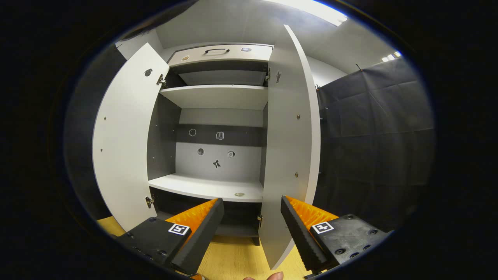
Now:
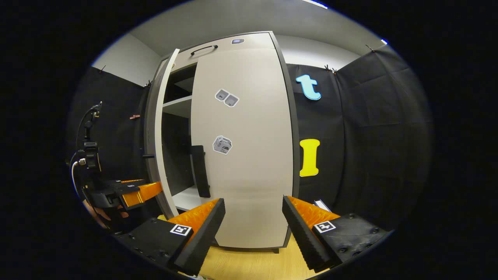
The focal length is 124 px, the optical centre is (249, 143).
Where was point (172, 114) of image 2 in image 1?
[168, 100]
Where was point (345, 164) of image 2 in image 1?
hidden
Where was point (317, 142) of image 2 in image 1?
hidden
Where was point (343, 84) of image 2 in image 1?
[323, 99]
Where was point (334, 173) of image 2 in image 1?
hidden
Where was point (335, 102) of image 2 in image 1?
hidden
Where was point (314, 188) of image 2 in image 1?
hidden
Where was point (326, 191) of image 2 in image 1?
hidden
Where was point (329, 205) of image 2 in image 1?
hidden
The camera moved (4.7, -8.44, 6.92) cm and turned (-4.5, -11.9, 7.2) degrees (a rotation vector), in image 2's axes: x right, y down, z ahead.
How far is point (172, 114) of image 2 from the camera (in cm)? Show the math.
Same point in image 1: (168, 100)
Lens distortion: too large to triangulate
Depth by eye ≈ 50.5 cm
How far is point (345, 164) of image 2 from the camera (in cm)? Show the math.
Same point in image 1: hidden, so can't triangulate
Depth by eye ≈ 75.6 cm
